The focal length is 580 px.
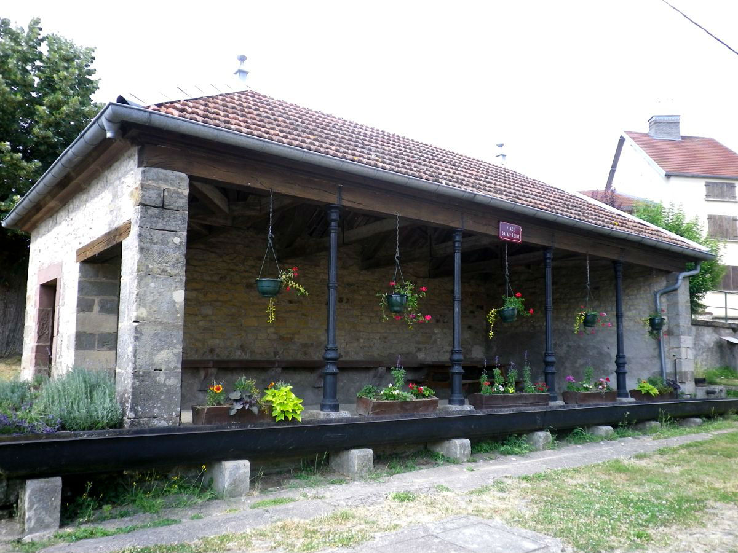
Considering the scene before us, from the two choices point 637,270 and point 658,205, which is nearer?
point 637,270

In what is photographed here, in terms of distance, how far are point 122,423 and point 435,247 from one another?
5703mm

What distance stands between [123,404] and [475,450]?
361 cm

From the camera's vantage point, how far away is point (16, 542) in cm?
331

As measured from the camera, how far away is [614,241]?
862 centimetres

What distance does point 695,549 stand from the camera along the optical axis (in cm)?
334

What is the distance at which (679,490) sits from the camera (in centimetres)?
471

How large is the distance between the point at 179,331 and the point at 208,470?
1.11 metres

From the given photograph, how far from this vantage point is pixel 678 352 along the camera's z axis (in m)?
9.19

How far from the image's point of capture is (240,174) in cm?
518

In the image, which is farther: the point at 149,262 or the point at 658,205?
the point at 658,205

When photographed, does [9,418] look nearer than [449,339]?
Yes

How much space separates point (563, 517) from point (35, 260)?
740 centimetres

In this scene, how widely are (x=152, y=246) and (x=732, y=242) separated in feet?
68.0

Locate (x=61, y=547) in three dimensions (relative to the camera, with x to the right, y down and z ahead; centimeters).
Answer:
(-173, 152, 326)

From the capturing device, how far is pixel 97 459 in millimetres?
3795

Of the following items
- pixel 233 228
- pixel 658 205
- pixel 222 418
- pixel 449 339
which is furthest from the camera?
pixel 658 205

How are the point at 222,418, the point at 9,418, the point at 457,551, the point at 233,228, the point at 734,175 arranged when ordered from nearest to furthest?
the point at 457,551 < the point at 9,418 < the point at 222,418 < the point at 233,228 < the point at 734,175

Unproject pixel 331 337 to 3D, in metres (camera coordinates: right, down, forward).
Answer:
(-0.36, 0.58, 5.52)

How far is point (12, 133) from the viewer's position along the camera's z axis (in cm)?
1130

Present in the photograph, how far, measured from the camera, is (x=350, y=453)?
5.04m

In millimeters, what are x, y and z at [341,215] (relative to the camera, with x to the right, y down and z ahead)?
(-389, -850, 8062)

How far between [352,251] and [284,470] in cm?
528
